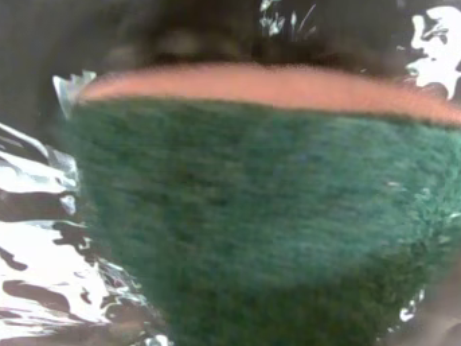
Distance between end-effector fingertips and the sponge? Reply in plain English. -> The gap is 4.0 cm.
